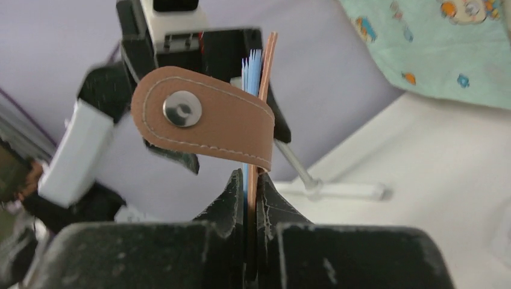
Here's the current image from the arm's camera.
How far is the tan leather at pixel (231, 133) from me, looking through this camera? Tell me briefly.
From the viewpoint of this photo, the tan leather at pixel (231, 133) is 4 in away.
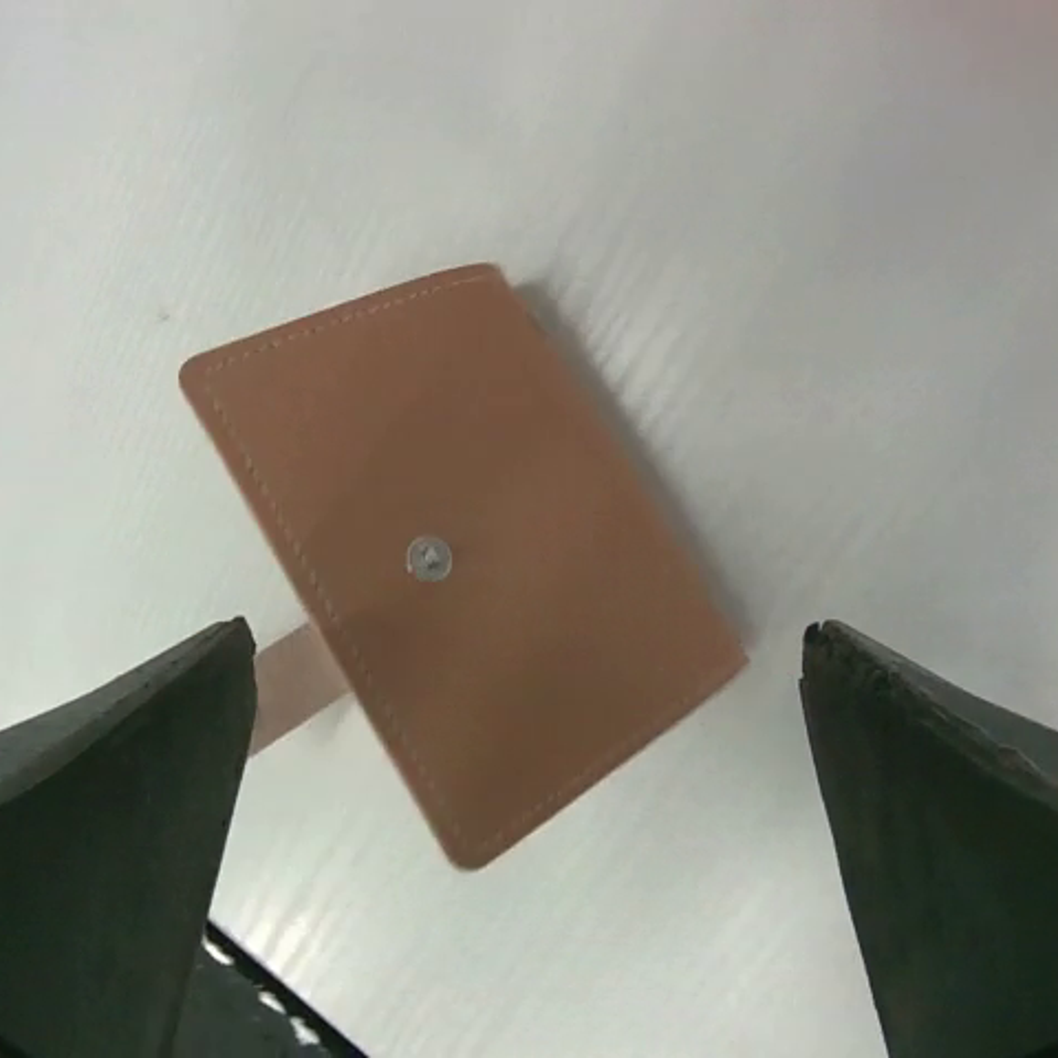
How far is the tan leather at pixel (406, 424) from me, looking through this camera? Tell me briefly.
From the viewpoint of this photo, the tan leather at pixel (406, 424) is 8 in away.
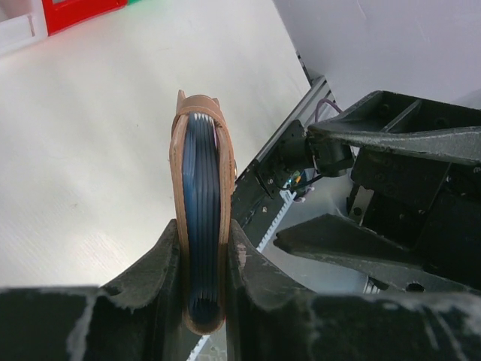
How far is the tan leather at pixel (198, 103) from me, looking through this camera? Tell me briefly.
From the viewpoint of this photo, the tan leather at pixel (198, 103) is 5 in away.
